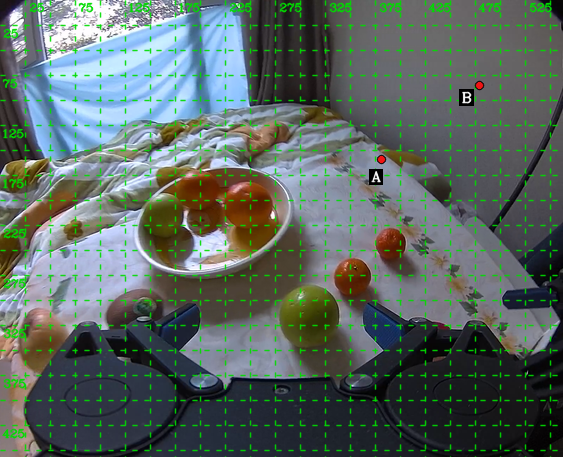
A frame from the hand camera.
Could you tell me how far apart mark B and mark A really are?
52.4 centimetres.
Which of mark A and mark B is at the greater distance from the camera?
Mark B.
